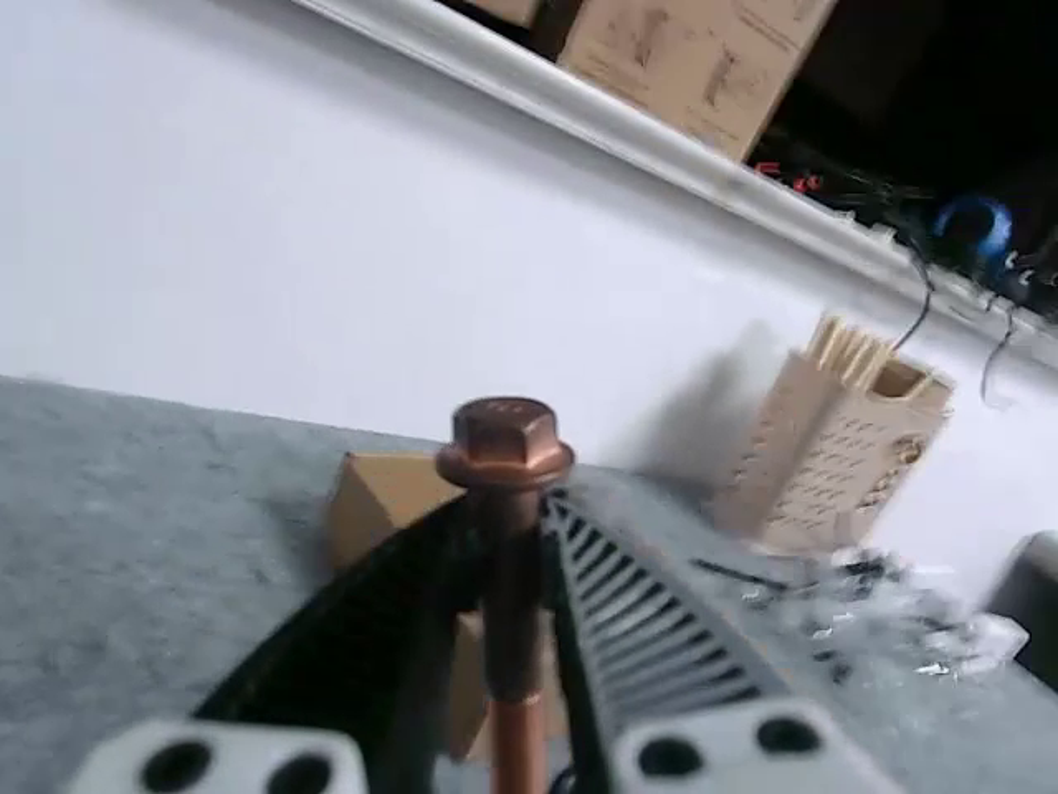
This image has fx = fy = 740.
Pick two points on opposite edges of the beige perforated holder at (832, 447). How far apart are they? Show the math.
True size ≈ 16.9 cm
Opposite edges: (760, 414), (898, 486)
Apparent size = √((898 - 760)² + (486 - 414)²) = 156 px
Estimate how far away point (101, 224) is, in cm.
50.4
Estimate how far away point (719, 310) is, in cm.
74.7
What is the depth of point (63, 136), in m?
0.478
